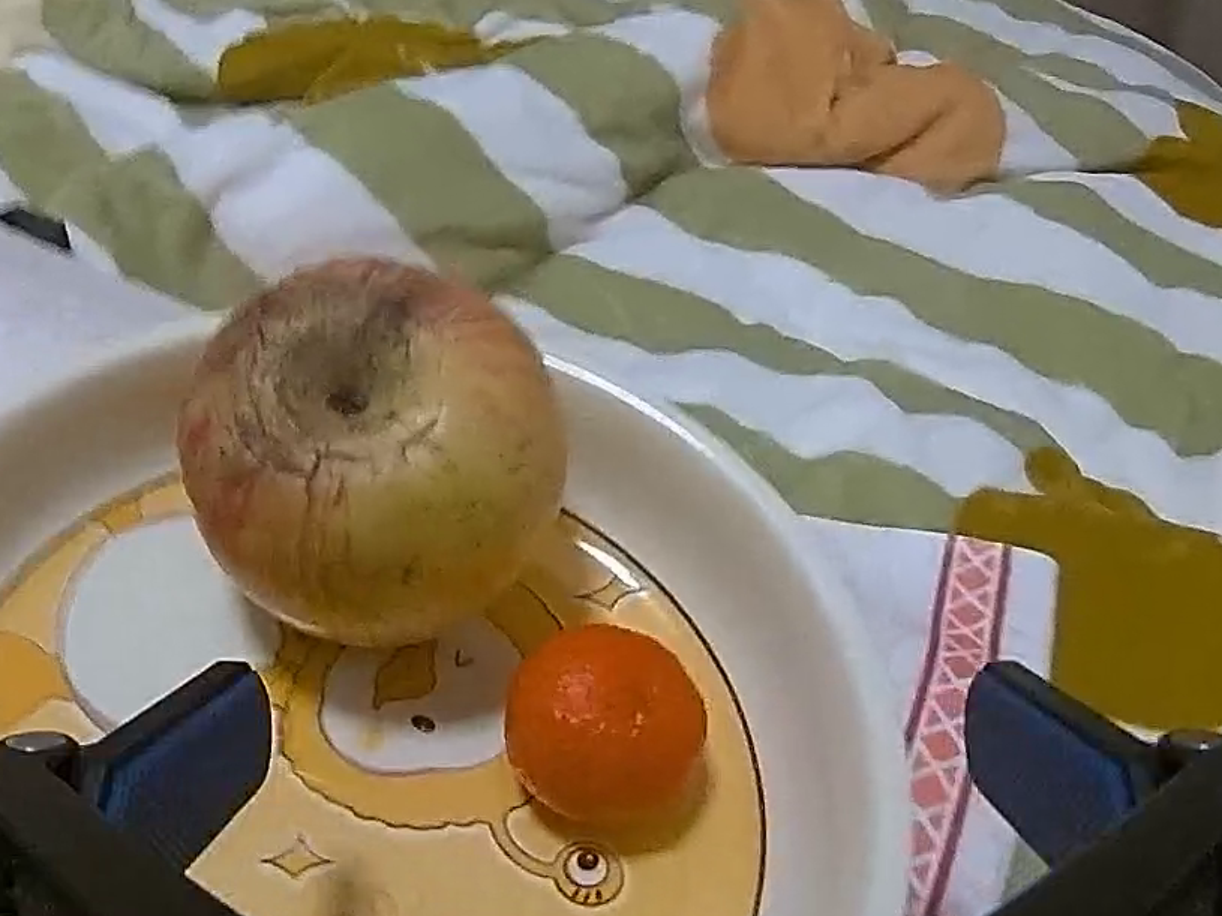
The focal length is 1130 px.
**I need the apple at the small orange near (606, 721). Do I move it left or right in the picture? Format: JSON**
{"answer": "right"}

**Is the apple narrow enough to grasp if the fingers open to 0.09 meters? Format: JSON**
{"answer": true}

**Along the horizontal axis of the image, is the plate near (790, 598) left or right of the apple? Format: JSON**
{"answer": "right"}

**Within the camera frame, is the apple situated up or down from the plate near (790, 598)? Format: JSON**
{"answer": "up"}

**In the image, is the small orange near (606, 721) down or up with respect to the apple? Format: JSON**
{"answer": "down"}

